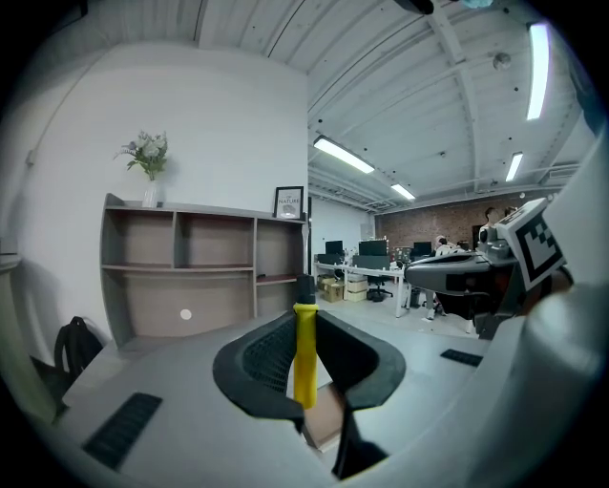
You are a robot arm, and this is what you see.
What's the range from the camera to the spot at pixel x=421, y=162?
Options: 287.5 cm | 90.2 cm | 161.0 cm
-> 161.0 cm
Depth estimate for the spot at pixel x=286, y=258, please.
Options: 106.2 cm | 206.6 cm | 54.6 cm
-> 54.6 cm
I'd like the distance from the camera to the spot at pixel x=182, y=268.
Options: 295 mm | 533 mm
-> 295 mm
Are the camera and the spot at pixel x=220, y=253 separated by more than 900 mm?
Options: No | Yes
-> No
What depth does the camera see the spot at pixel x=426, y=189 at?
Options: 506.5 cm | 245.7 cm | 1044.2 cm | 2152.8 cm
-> 245.7 cm
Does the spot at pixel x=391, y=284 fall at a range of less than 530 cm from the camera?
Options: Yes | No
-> Yes
